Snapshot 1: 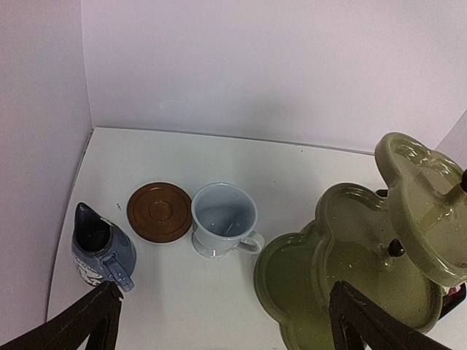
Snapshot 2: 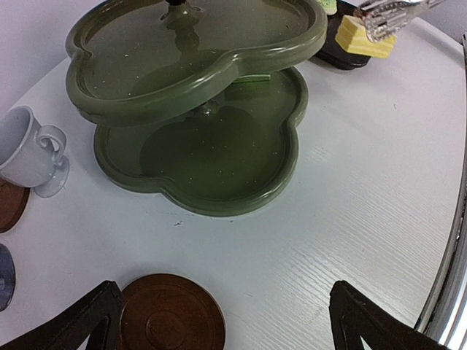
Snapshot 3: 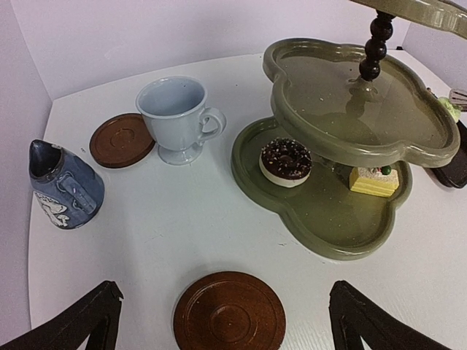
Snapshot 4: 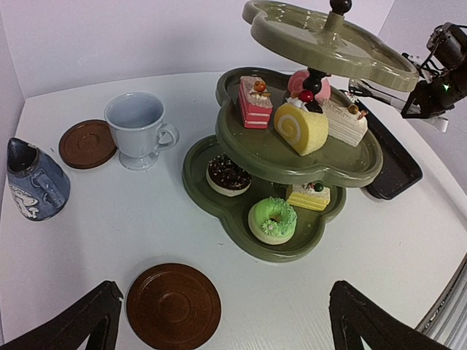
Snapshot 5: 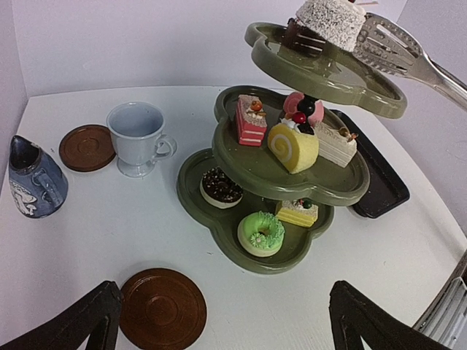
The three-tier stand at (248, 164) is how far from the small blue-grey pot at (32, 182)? 274 millimetres.
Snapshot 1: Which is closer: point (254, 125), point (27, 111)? Point (27, 111).
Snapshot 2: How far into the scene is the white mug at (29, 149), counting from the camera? 197 millimetres.
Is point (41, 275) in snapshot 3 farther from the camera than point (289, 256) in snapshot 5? No.
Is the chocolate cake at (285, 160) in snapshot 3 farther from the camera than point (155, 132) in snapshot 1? No.
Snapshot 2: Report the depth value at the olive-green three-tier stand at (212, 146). 278 millimetres.
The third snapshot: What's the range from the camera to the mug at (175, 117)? 260 millimetres.
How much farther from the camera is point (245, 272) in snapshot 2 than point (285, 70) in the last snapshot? 33 millimetres.
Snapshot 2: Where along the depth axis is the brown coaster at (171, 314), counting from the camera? 195 millimetres.
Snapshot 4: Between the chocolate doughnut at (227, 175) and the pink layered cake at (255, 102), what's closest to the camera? The pink layered cake.
